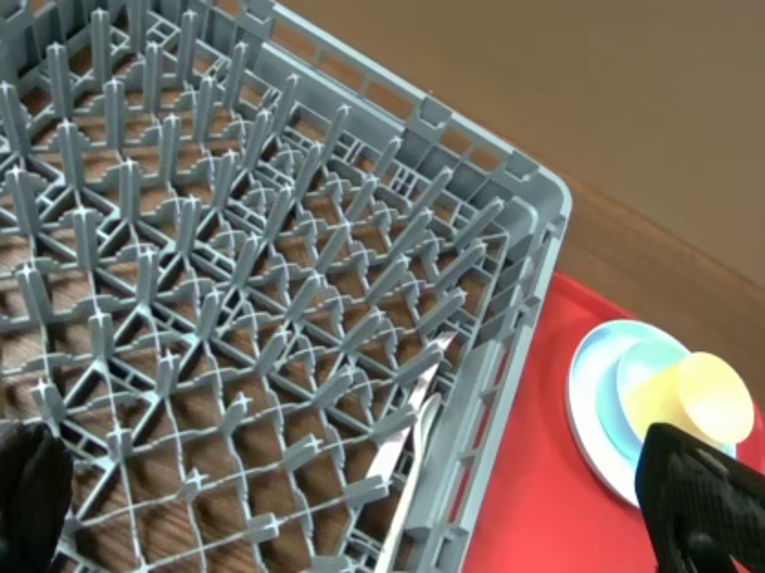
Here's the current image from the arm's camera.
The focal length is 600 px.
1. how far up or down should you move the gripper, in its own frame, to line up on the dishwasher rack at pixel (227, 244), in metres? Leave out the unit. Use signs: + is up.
-0.154
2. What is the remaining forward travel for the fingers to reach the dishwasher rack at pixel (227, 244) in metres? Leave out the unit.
0.391
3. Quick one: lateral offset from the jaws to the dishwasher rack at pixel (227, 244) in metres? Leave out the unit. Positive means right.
-0.111
